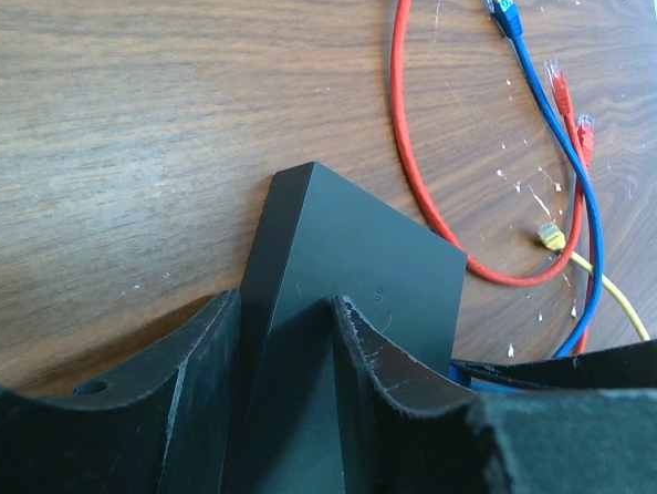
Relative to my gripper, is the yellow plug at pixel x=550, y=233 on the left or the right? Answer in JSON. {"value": "right"}
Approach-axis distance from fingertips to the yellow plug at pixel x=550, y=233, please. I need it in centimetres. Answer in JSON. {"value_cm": 11.8}
